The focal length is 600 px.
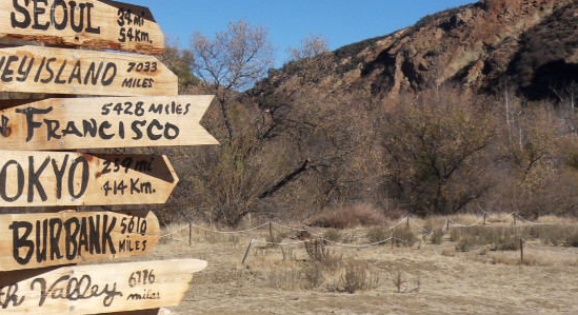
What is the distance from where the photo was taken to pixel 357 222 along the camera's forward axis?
855 inches

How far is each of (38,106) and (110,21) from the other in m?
0.50

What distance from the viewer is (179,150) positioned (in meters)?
20.9

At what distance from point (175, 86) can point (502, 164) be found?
3334cm

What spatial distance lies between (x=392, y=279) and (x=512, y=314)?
277cm

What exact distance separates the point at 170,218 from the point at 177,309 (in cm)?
1315

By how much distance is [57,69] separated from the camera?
226cm

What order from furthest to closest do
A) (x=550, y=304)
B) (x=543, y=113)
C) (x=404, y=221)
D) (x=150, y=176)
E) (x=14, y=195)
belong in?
(x=543, y=113), (x=404, y=221), (x=550, y=304), (x=150, y=176), (x=14, y=195)

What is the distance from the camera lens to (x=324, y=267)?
11.6 metres

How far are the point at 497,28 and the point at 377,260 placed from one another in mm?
59602

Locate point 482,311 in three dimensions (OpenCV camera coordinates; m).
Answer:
(2.71, 2.19, 8.85)

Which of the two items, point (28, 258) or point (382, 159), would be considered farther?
point (382, 159)

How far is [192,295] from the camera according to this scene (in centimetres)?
948

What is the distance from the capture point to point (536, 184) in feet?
105

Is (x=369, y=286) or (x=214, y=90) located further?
(x=214, y=90)

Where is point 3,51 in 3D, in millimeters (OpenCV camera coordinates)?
(-1035, -390, 2099)

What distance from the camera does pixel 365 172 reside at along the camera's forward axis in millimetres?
22937

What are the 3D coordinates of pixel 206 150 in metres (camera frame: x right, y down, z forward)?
(-2.92, -0.26, 21.15)

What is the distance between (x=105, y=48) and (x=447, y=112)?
29927 mm

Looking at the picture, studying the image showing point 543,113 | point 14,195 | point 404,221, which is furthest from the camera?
point 543,113

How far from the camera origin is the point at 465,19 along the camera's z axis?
230ft

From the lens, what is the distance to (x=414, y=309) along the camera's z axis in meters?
8.70

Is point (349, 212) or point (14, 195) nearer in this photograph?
point (14, 195)
